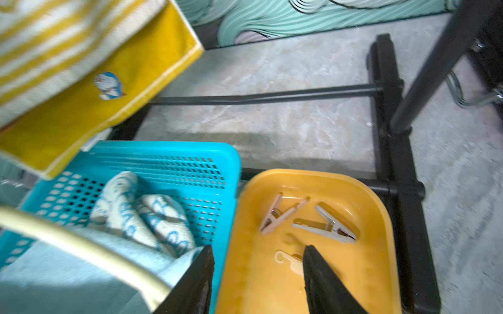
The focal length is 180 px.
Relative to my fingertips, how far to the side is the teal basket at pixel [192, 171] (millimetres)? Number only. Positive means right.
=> -100
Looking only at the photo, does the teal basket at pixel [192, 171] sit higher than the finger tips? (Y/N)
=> Y
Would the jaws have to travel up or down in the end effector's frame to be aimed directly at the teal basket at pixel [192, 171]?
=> down
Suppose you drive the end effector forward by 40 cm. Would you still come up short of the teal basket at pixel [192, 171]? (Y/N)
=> N
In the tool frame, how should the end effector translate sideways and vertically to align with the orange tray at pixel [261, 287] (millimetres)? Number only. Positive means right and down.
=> [5, 159]
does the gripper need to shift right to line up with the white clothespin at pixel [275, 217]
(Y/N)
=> Y
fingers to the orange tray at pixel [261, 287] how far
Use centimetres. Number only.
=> 17.4
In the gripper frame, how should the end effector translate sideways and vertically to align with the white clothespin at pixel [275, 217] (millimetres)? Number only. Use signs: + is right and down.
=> [26, 103]
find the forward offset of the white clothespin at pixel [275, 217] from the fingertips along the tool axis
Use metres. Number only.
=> 0.131
